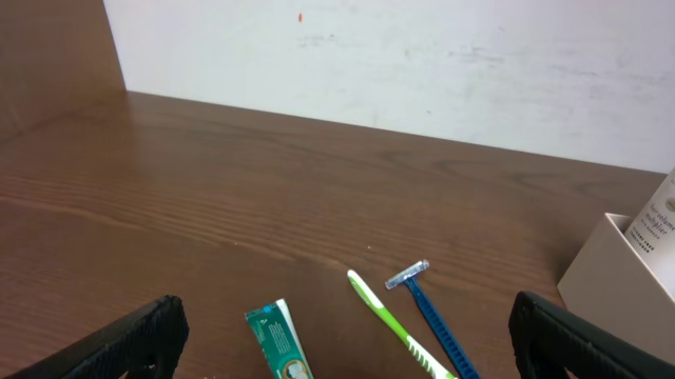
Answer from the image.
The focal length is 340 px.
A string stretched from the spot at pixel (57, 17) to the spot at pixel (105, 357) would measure 0.664 metres.
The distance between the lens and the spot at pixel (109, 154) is 0.470 metres.
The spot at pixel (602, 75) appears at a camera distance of 0.499 metres.
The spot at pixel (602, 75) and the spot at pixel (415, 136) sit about 0.285 metres from each other.
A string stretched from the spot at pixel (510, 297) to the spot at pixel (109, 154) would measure 0.524 metres.
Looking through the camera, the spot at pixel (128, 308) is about 0.273 metres away.
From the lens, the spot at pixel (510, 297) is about 0.316 metres away.
